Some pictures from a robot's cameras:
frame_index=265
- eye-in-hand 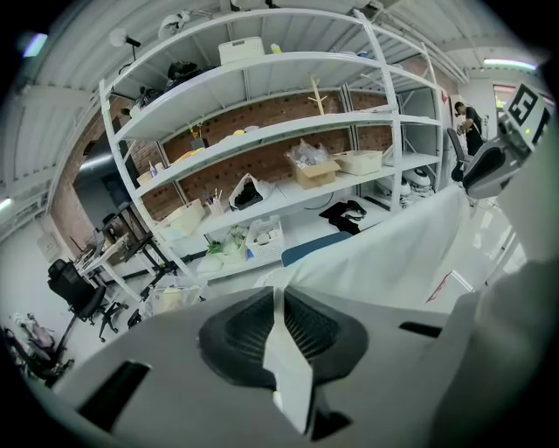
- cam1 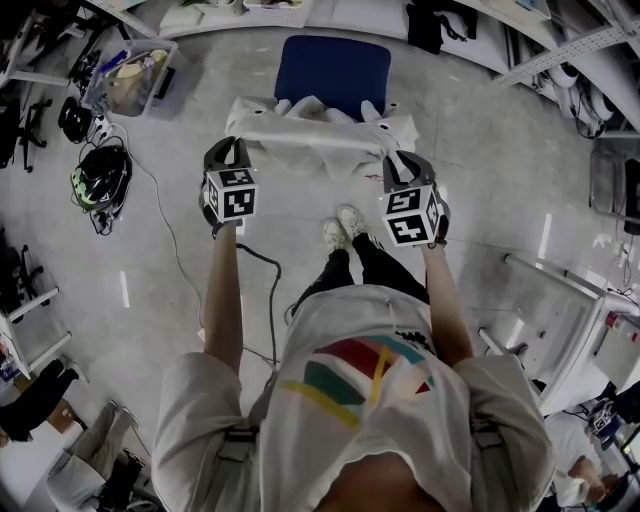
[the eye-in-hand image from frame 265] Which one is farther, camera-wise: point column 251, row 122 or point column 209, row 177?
point column 209, row 177
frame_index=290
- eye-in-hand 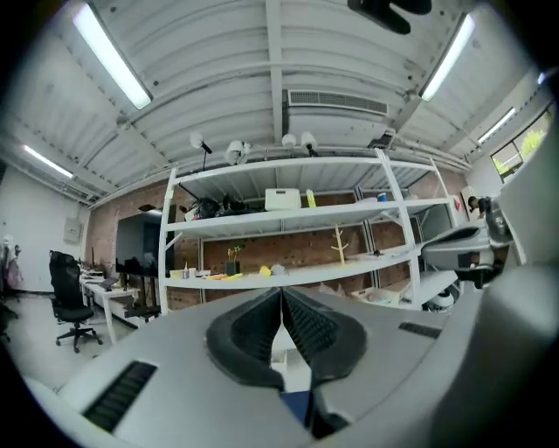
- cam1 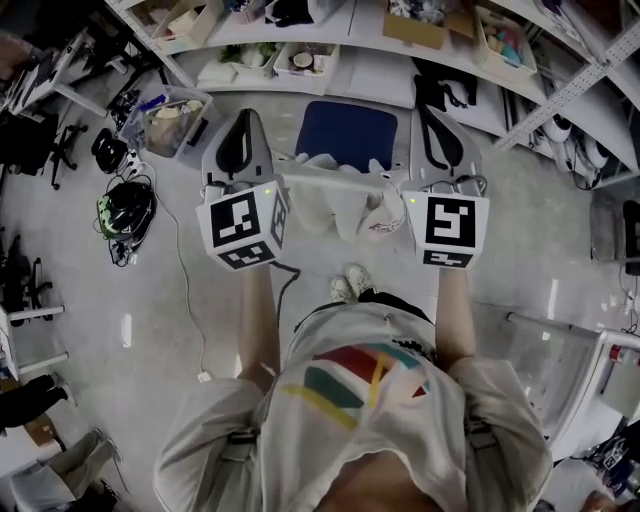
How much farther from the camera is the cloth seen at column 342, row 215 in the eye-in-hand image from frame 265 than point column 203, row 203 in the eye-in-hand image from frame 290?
19 cm
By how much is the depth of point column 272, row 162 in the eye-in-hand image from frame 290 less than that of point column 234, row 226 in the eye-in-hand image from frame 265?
27 cm
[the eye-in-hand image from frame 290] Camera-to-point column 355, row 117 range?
121 cm
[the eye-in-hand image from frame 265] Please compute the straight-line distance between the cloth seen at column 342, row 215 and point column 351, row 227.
19 cm
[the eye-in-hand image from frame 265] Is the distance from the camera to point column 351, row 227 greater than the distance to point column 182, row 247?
nope
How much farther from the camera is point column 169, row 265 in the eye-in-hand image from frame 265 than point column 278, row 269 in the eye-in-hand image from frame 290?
47 cm
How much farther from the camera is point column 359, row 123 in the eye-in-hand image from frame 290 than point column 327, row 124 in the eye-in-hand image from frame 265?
56 cm
